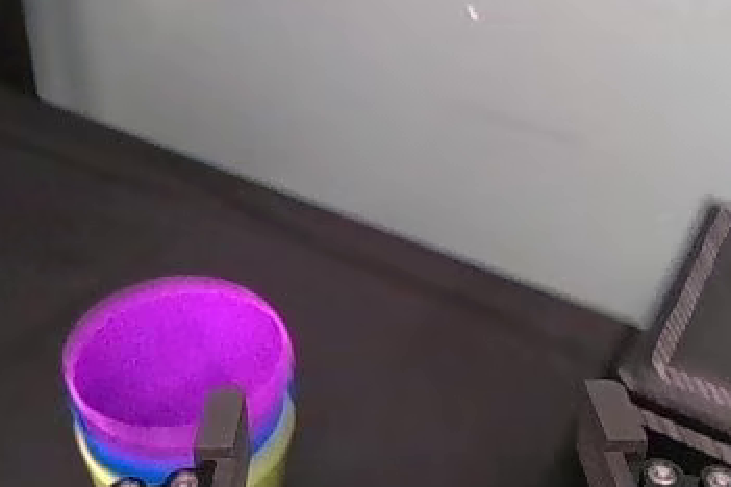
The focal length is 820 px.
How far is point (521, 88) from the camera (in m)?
0.681
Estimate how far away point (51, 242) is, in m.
0.452
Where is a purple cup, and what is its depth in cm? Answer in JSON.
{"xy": [157, 342], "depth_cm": 26.2}
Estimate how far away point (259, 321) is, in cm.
25.7
